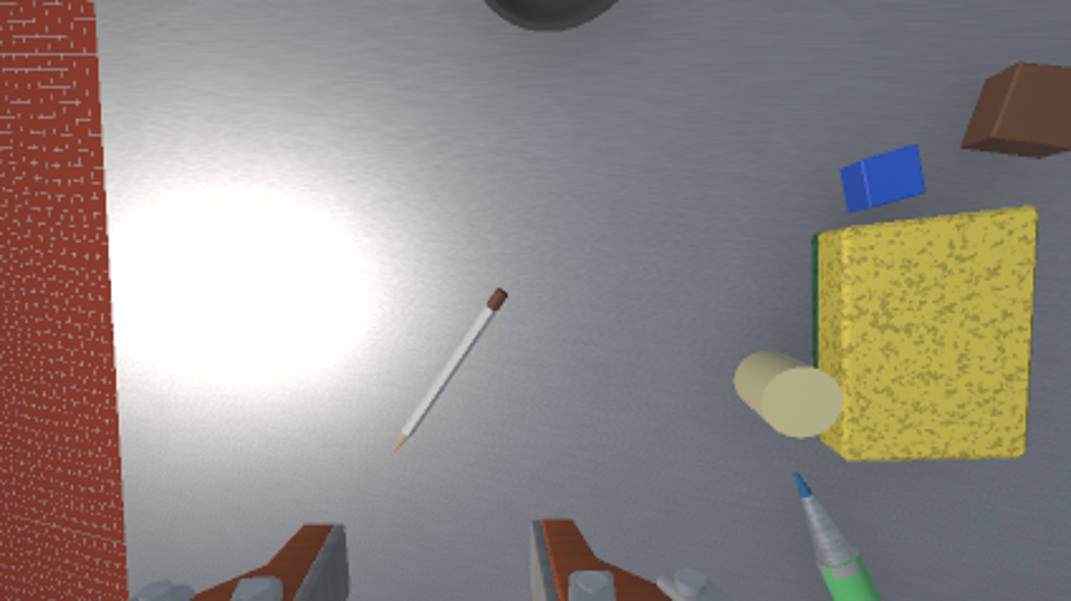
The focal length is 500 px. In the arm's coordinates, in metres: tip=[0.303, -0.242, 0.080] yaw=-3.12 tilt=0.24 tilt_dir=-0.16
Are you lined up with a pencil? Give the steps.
Pencil: pixel (453, 364)
Where the gripper would land: (540, 381)
Offset right in the picture ≈ -0.046 m
Offset up in the picture ≈ 0.010 m
Picture right, in the arm's axes = (cos(yaw), sin(yaw)) = (cos(-3.12), sin(-3.12)) = (-1.000, -0.022)
Picture up, in the arm's axes = (-sin(yaw), cos(yaw)) = (0.022, -1.000)
Move = offset right * picture right + offset up * picture up = -0.046 * (-1.000, -0.022) + 0.010 * (0.022, -1.000) = (0.046, -0.009) m
New position = tip + move = (0.303, -0.242) + (0.046, -0.009) = (0.349, -0.251) m
Length of the move = sqrt(0.046^2 + (-0.009)^2) = 0.047 m
Lined up (within 0.02 m)? 0.047 >= 0.02, so no
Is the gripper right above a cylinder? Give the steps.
Cylinder: pixel (789, 392)
Where the gripper would land: (540, 381)
Offset right in the picture ≈ 0.104 m
Offset up in the picture ≈ 0.008 m (measured in the arm's xy plane; from this camera angle, the point appears below the landing spot)
Picture right, in the arm's axes = (cos(yaw), sin(yaw)) = (cos(-3.12), sin(-3.12)) = (-1.000, -0.022)
Picture up, in the arm's axes = (-sin(yaw), cos(yaw)) = (0.022, -1.000)
Move = offset right * picture right + offset up * picture up = 0.104 * (-1.000, -0.022) + 0.008 * (0.022, -1.000) = (-0.104, -0.010) m
New position = tip + move = (0.303, -0.242) + (-0.104, -0.010) = (0.199, -0.252) m
Length of the move = sqrt((-0.104)^2 + (-0.010)^2) = 0.104 m
Lined up (within 0.02 m)? 0.104 >= 0.02, so no
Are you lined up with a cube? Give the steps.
Cube: pixel (882, 178)
Where the gripper would land: (540, 381)
Offset right in the picture ≈ 0.140 m
Offset up in the picture ≈ 0.091 m
Picture right, in the arm's axes = (cos(yaw), sin(yaw)) = (cos(-3.12), sin(-3.12)) = (-1.000, -0.022)
Picture up, in the arm's axes = (-sin(yaw), cos(yaw)) = (0.022, -1.000)
Move = offset right * picture right + offset up * picture up = 0.140 * (-1.000, -0.022) + 0.091 * (0.022, -1.000) = (-0.138, -0.094) m
New position = tip + move = (0.303, -0.242) + (-0.138, -0.094) = (0.165, -0.336) m
Length of the move = sqrt((-0.138)^2 + (-0.094)^2) = 0.167 m
Lined up (within 0.02 m)? 0.167 >= 0.02, so no
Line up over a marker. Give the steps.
Marker: pixel (847, 579)
Where the gripper would land: (540, 381)
Offset right in the picture ≈ 0.143 m
Offset up in the picture ≈ -0.085 m
Picture right, in the arm's axes = (cos(yaw), sin(yaw)) = (cos(-3.12), sin(-3.12)) = (-1.000, -0.022)
Picture up, in the arm's axes = (-sin(yaw), cos(yaw)) = (0.022, -1.000)
Move = offset right * picture right + offset up * picture up = 0.143 * (-1.000, -0.022) + (-0.085) * (0.022, -1.000) = (-0.145, 0.082) m
New position = tip + move = (0.303, -0.242) + (-0.145, 0.082) = (0.158, -0.160) m
Length of the move = sqrt((-0.145)^2 + 0.082^2) = 0.167 m
Lined up to begin with (within 0.02 m)? 0.167 >= 0.02, so no
